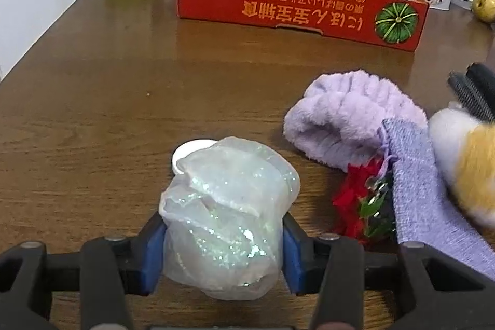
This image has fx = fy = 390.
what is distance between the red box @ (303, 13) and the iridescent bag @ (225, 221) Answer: Close to 39.6 cm.
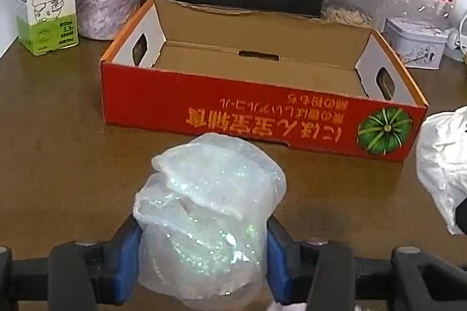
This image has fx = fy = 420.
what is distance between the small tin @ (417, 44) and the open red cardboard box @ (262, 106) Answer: Close to 38.8 cm.
